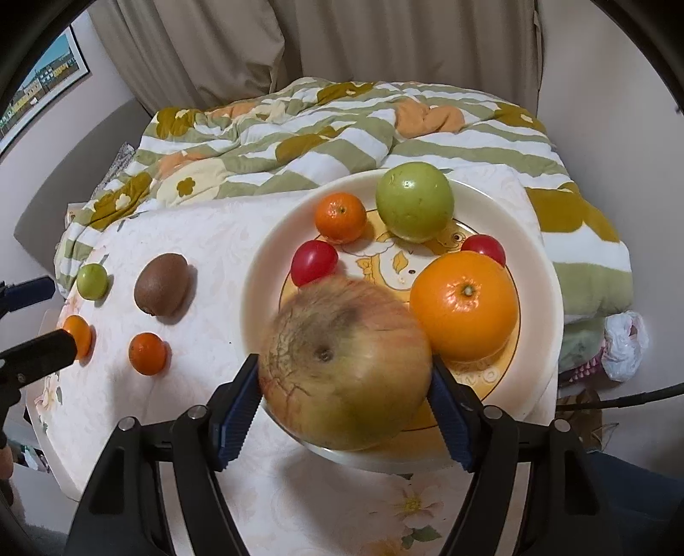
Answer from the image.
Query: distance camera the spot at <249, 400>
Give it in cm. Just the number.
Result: 9.1
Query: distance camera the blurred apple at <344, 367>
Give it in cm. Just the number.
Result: 8.5
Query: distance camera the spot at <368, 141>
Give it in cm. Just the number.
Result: 53.4
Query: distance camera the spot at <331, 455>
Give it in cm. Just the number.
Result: 10.2
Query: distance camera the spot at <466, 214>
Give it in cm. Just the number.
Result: 17.8
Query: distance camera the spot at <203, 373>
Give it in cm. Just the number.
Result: 17.2
